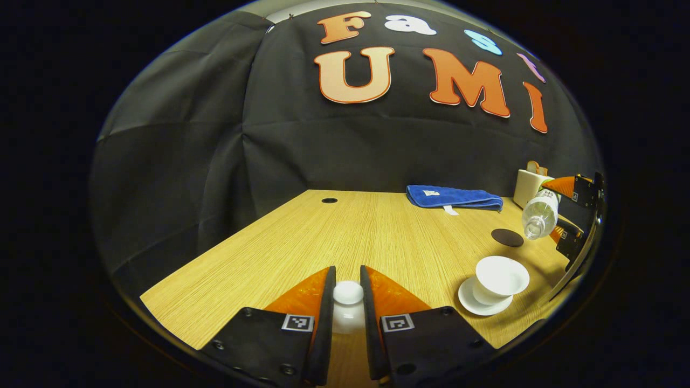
Measured from the camera, point (224, 222) is 0.557 m away.
The real-world distance between the white teacup lid at (347, 304) and the folded blue towel at (453, 197) is approximately 0.614 m.
The straight-line distance between point (209, 152) and point (224, 222) is 0.312 m.
Of the white teacup lid at (347, 304) and the folded blue towel at (453, 197), the shallower in depth is the white teacup lid.
